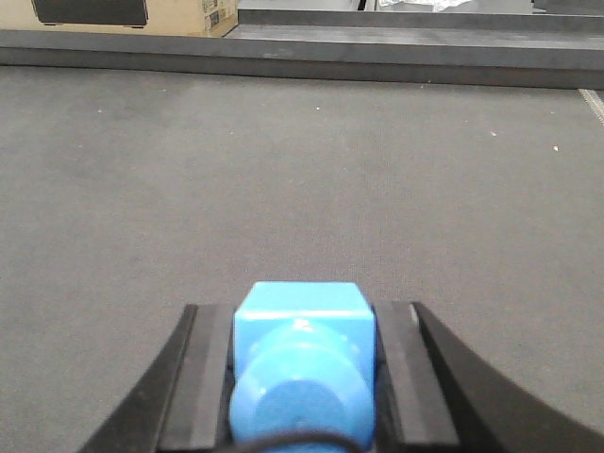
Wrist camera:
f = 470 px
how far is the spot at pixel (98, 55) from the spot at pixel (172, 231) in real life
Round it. approx. 58 cm
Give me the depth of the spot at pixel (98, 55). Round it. approx. 100 cm
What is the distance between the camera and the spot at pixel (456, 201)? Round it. approx. 66 cm
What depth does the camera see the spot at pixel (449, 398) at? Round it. approx. 8 cm
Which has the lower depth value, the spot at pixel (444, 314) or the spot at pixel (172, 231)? the spot at pixel (444, 314)
